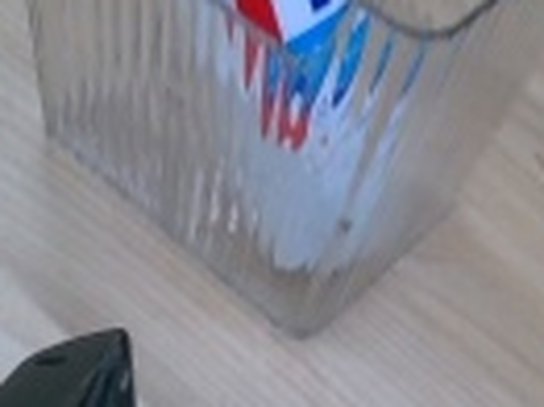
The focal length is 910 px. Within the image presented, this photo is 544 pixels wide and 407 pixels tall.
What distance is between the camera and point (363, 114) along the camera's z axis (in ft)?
0.55

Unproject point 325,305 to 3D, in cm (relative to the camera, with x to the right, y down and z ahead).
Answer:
(1.4, 2.5, 22.3)

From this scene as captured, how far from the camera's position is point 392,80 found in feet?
0.53

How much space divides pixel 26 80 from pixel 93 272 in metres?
0.07

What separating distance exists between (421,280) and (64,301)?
97 mm

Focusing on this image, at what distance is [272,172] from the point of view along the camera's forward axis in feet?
0.64

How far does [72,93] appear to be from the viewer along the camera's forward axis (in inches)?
9.35

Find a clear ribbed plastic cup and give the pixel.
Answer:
[305,72]

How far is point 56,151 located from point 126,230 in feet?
0.11

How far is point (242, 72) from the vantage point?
183mm

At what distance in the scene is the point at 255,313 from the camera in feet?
0.77

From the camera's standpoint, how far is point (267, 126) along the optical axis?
18.8 centimetres

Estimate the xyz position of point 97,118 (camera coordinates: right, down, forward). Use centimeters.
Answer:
(-4.3, -2.1, 23.5)

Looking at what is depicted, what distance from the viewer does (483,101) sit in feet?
0.68
